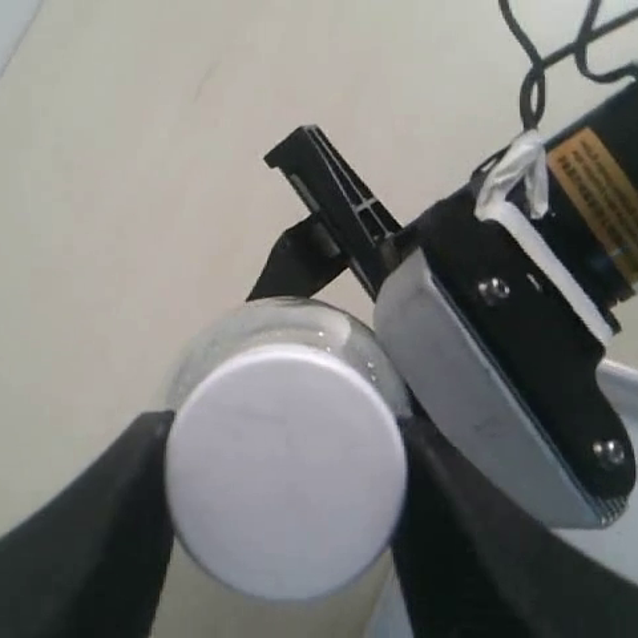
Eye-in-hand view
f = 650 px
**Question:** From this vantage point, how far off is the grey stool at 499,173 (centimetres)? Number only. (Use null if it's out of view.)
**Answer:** null

**Question:** Find the white bottle cap. Give the pixel, then the depth in centimetres. (Use null if it's out of view.)
**Answer:** 286,469, 9.6 centimeters

